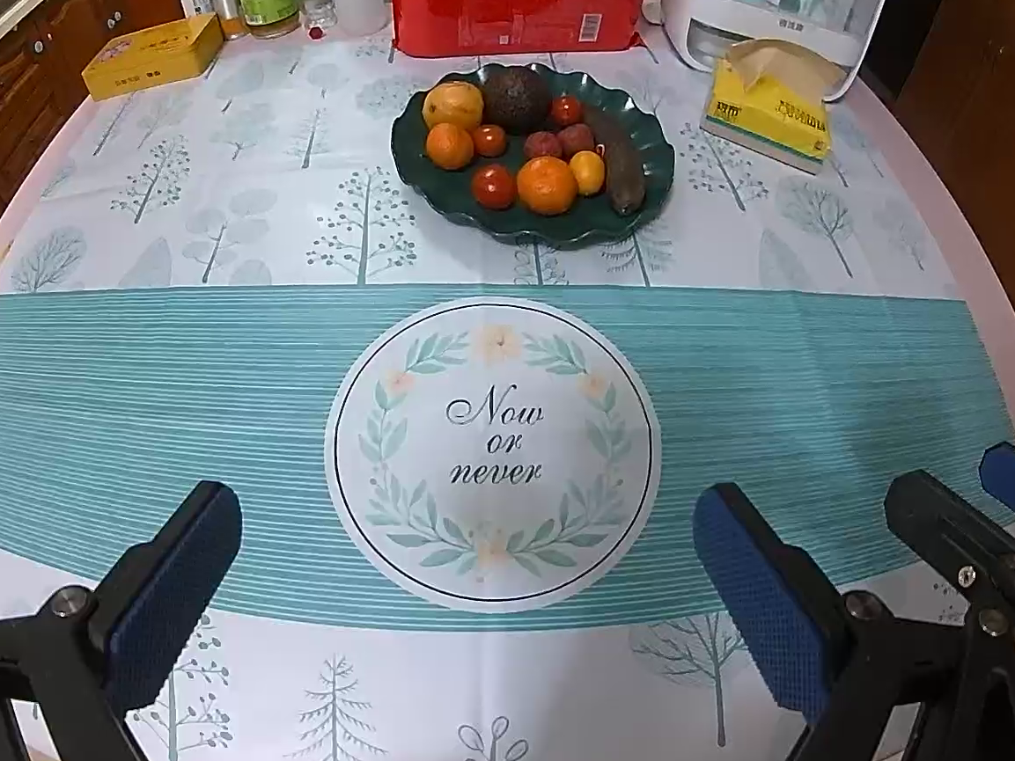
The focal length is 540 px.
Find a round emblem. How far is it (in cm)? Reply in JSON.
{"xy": [489, 451], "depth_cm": 31.8}
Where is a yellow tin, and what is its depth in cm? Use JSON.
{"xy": [152, 57], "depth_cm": 53.5}
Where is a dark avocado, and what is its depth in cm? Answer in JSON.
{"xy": [516, 97], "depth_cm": 42.3}
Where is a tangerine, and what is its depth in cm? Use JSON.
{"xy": [547, 185], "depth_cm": 39.1}
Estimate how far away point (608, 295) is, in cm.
37.9
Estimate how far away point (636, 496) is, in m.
0.301
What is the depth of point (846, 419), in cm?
32.0
